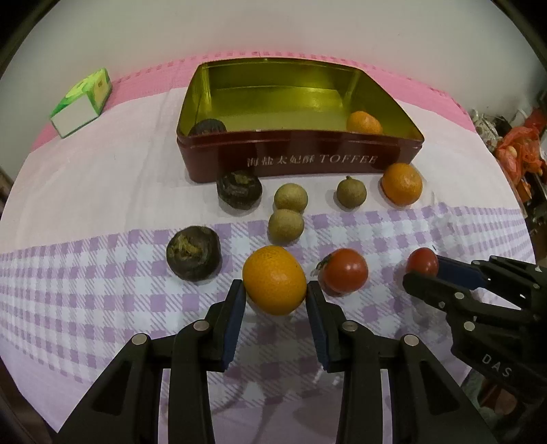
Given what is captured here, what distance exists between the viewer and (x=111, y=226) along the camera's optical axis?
0.482 feet

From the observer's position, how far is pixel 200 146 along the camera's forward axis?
0.136 m

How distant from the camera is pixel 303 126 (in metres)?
0.215

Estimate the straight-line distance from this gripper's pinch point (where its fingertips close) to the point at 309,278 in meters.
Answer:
0.029

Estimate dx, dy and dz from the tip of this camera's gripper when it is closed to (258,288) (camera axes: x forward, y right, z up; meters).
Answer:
(-0.024, -0.008, 0.005)

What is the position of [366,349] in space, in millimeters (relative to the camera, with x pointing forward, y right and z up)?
(63, 34, -43)

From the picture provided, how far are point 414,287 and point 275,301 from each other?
0.098 meters

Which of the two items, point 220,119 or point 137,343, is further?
point 220,119

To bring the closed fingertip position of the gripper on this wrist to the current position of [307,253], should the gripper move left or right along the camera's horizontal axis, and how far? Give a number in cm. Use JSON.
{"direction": "right", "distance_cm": 2.5}

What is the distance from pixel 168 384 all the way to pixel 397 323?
0.178 meters

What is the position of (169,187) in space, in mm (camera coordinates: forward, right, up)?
(168, -93, 39)

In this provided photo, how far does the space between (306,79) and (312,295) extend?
0.964 ft

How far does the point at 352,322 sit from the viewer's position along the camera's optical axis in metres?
0.079

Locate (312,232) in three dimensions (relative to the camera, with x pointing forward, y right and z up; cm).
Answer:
(16.1, 3.0, -0.1)

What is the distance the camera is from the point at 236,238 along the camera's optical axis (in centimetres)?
15.3

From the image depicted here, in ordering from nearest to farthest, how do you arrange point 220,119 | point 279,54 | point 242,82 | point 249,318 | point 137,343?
point 137,343, point 249,318, point 220,119, point 242,82, point 279,54

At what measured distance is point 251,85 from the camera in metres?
0.248

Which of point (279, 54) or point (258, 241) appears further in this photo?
point (279, 54)

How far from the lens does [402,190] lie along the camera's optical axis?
161 millimetres

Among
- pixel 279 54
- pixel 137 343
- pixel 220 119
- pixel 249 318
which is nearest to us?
pixel 137 343

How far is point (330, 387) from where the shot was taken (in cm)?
11.2

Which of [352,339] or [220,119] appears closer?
[352,339]

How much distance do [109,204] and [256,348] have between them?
0.183 m

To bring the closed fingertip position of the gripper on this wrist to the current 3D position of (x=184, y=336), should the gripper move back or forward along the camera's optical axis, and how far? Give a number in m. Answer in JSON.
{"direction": "back", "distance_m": 0.061}

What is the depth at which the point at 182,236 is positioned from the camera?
125mm

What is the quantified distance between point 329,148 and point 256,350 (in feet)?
0.524

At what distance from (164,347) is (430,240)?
0.228 m
